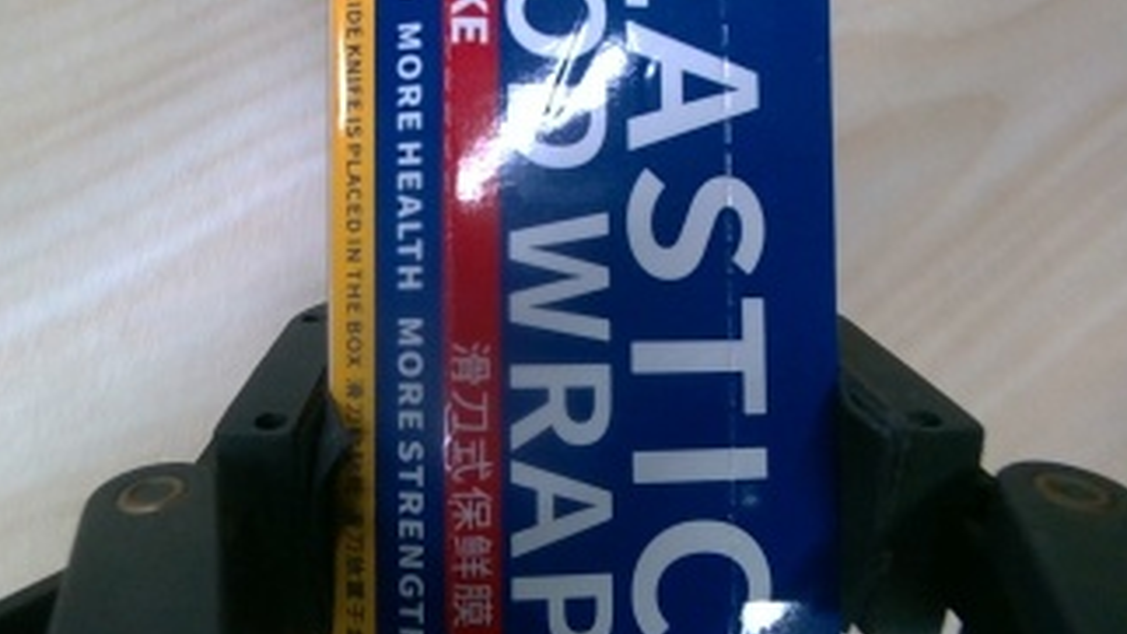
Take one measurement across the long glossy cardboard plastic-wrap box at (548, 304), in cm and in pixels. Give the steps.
Real size: about 5.2 cm
Opposite edges: (334, 304), (834, 304)
Size in pixels = 834 - 334 = 500 px
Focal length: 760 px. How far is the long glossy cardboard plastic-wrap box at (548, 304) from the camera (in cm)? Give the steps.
Depth = focal length * real size / size in pixels = 760 * 5.2 / 500 = 7.9 cm
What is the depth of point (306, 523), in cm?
7.1
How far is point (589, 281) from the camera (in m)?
0.076
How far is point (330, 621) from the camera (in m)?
0.074
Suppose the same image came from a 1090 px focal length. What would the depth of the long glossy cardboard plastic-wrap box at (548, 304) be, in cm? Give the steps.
Depth = focal length * real size / size in pixels = 1090 * 5.2 / 500 = 11.3 cm
